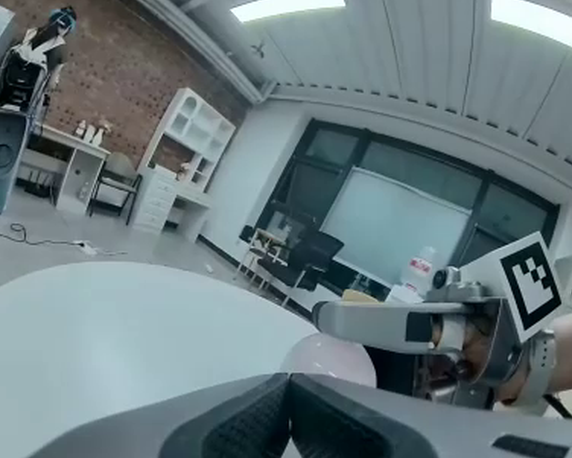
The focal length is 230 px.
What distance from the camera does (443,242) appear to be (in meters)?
2.373

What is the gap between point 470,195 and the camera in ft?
7.728

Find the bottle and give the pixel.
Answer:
(329, 359)

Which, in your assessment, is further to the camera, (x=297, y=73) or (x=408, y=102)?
(x=297, y=73)

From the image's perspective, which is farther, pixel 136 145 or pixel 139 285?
pixel 136 145

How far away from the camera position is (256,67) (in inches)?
131.28

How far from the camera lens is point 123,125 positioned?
8.204 feet

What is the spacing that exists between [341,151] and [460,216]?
181.9cm

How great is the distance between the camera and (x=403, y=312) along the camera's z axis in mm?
124

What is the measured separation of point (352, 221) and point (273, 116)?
2.126 m

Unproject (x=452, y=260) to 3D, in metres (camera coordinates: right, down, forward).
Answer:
(1.899, 0.312, 2.269)

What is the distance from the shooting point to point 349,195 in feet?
10.044

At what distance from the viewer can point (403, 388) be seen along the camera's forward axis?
139mm

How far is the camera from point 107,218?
233.7 cm

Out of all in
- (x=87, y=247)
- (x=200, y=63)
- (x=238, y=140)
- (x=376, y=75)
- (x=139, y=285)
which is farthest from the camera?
(x=238, y=140)

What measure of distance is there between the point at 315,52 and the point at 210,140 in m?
1.868

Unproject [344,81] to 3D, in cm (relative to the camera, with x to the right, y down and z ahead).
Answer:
(75.5, -196.2, 279.4)

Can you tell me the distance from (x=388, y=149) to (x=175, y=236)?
3.206m
